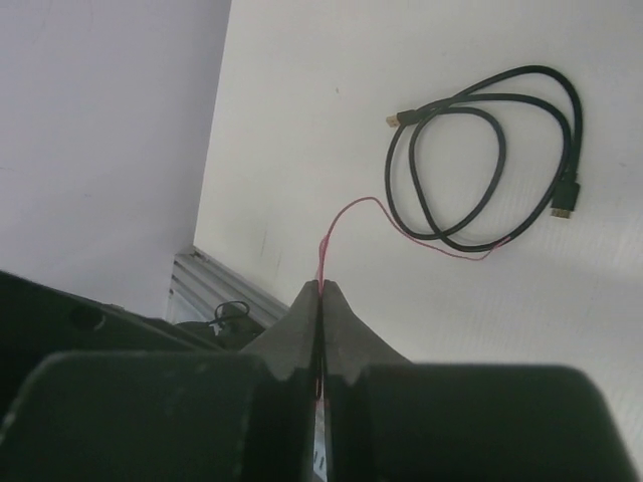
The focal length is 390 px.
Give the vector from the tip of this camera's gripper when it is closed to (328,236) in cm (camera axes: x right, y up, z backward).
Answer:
(0.7, 2.9, -30.2)

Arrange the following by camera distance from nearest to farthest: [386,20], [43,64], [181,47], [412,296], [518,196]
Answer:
[518,196]
[412,296]
[386,20]
[43,64]
[181,47]

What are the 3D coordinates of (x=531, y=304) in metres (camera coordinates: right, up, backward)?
(0.161, -0.045, -0.299)

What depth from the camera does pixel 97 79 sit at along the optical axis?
0.597m

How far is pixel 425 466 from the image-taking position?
0.028 m

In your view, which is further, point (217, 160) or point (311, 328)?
point (217, 160)

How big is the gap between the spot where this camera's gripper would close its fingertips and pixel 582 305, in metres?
0.225

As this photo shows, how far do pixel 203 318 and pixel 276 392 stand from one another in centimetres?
67.0

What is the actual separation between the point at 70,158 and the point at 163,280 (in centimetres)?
27.1

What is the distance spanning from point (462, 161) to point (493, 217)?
58mm

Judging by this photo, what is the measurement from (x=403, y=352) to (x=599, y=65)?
28.0cm

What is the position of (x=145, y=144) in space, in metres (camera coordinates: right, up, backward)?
(-0.305, 0.175, -0.669)

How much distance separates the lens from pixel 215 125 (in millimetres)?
660

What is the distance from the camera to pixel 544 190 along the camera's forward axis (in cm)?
29.4

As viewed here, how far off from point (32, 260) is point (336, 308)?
0.676 meters

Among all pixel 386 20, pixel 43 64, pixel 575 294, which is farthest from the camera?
pixel 43 64

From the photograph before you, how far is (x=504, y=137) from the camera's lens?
31.4 centimetres

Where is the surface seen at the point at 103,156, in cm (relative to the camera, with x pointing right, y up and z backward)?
(-35.6, 14.6, -63.3)

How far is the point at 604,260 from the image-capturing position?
0.266 metres

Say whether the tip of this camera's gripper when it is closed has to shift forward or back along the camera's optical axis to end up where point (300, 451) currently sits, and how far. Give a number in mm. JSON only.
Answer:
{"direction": "back", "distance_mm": 86}

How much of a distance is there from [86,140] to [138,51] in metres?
0.164

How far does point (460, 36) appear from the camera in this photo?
345 mm

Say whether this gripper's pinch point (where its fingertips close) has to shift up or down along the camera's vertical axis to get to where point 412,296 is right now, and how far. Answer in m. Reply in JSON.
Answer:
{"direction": "down", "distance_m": 0.031}

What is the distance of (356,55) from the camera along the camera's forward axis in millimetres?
435

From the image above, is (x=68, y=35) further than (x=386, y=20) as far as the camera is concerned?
Yes

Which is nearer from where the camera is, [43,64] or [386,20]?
[386,20]

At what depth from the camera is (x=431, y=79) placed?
36.5cm
